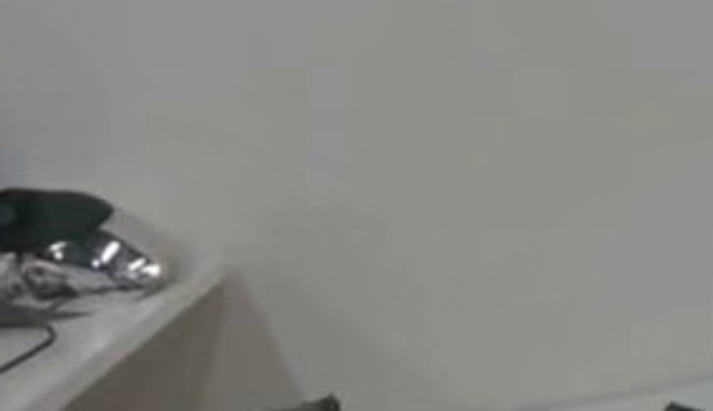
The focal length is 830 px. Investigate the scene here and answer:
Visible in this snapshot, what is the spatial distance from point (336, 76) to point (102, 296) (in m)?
0.272

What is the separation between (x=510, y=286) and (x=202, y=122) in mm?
313

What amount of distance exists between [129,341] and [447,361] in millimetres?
287

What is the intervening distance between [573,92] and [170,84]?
35.8 centimetres

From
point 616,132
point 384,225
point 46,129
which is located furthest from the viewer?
point 46,129

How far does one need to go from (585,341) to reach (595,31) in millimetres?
275

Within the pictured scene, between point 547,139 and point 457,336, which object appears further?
point 457,336

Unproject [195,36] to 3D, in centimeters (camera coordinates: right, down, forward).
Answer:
(-13.9, -14.8, 75.7)

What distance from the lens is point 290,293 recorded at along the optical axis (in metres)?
0.788

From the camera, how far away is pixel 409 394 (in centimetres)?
78.3

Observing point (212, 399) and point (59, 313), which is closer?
point (59, 313)

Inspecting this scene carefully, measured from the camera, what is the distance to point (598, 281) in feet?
2.355

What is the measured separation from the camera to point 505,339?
2.457ft

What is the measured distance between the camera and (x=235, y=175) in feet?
2.544

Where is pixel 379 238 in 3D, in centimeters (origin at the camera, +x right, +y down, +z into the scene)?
(2.3, 3.0, 75.6)

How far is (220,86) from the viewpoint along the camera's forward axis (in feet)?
2.496

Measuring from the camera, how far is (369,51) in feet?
2.373

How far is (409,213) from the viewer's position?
745 mm

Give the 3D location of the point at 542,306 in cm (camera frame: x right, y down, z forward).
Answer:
(16.9, 9.1, 73.4)

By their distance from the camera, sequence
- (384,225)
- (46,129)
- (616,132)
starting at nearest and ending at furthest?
1. (616,132)
2. (384,225)
3. (46,129)

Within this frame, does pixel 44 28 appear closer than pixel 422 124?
No

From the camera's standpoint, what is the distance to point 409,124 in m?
0.728

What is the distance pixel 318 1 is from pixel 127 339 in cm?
31.8
